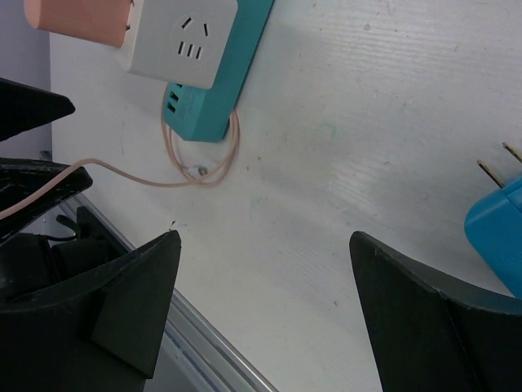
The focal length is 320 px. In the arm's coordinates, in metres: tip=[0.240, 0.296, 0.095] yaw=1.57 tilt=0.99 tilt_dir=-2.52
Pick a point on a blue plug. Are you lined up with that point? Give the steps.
Blue plug: at (493, 220)
Where the gripper would land if it went straight down: (349, 216)
Error right in the image ~ 0.081 m
Error up in the image ~ 0.009 m
Image right, in the arm's axes = (cos(yaw), sin(yaw)) = (cos(1.57), sin(1.57)) = (0.001, 1.000)
Image up, in the arm's axes = (-sin(yaw), cos(yaw)) = (-1.000, 0.001)
Move = error right * image right + error up * image up = 0.081 * (0.001, 1.000) + 0.009 * (-1.000, 0.001) = (-0.009, 0.081) m
New position = tip + move = (0.240, 0.296) + (-0.009, 0.081) = (0.231, 0.377) m
Length of the move = sqrt((-0.009)**2 + 0.081**2) = 0.081 m
Lined up (within 0.02 m)? 0.081 >= 0.02, so no
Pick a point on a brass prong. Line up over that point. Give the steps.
Brass prong: at (483, 167)
Where the gripper would land if it went straight down: (349, 216)
Error right in the image ~ 0.073 m
Error up in the image ~ 0.034 m
Image right, in the arm's axes = (cos(yaw), sin(yaw)) = (cos(1.57), sin(1.57)) = (0.001, 1.000)
Image up, in the arm's axes = (-sin(yaw), cos(yaw)) = (-1.000, 0.001)
Move = error right * image right + error up * image up = 0.073 * (0.001, 1.000) + 0.034 * (-1.000, 0.001) = (-0.034, 0.073) m
New position = tip + move = (0.240, 0.296) + (-0.034, 0.073) = (0.206, 0.369) m
Length of the move = sqrt((-0.034)**2 + 0.073**2) = 0.081 m
Lined up before moving (within 0.02 m)? 0.081 >= 0.02, so no
